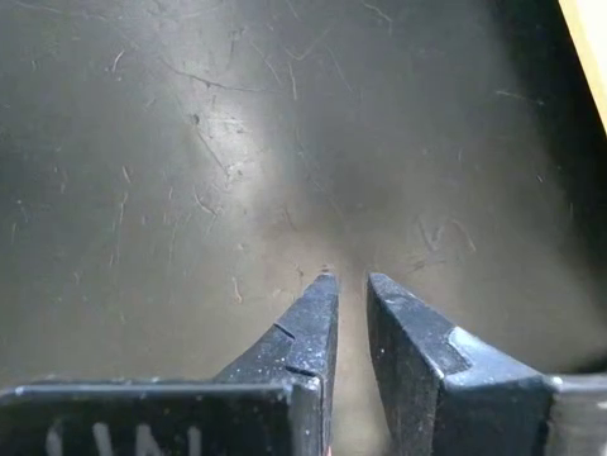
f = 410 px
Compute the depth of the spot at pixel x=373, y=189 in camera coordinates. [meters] 0.257m
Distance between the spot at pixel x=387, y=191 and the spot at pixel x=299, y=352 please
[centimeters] 20.3cm
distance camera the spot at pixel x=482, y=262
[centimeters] 25.9cm
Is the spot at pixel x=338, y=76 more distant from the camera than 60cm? no
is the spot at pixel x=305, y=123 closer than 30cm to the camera yes
